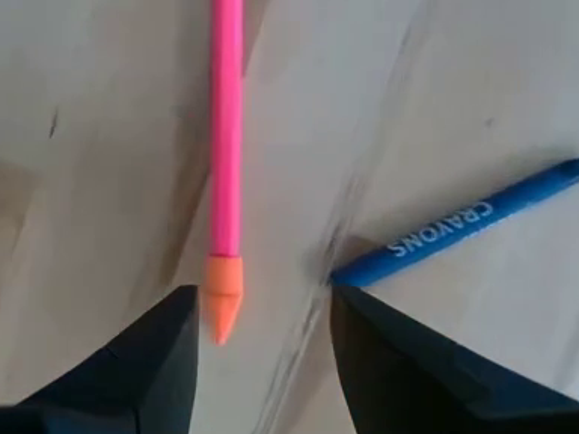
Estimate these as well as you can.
(1) Turning the image 90 degrees clockwise, in which half would the blue crayon land, top or bottom? Answer in JSON.
Solution: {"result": "bottom"}
(2) If this photo were mirrored left to right, would the blue crayon end up on the right half? Answer in JSON.
Solution: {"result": "no"}
